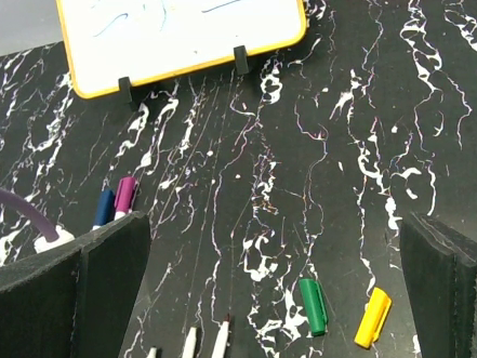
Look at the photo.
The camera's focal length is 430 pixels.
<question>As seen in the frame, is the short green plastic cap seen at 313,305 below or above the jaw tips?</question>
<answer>below</answer>
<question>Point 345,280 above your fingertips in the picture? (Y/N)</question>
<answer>N</answer>
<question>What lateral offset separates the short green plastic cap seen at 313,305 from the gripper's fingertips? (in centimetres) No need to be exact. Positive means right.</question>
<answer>+2</answer>
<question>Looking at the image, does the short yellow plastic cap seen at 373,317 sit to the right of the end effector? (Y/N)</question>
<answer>Y</answer>
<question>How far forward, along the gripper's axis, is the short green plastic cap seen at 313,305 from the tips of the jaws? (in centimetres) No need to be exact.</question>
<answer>4</answer>
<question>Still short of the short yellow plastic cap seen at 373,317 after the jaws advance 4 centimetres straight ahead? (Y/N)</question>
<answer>N</answer>
